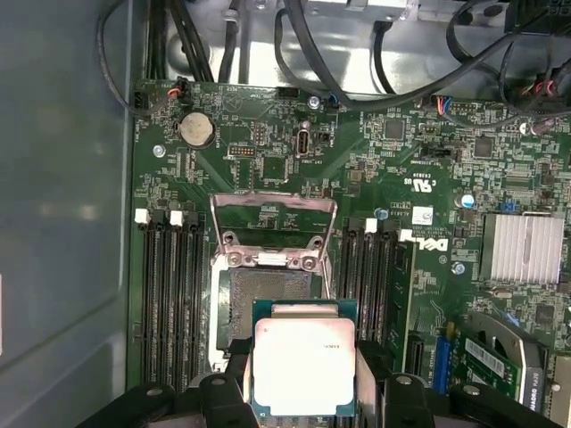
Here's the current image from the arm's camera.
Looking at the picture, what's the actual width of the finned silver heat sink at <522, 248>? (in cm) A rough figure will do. 4 cm.
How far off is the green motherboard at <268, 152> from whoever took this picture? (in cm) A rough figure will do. 22 cm.
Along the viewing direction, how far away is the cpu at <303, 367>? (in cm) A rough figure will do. 14 cm.
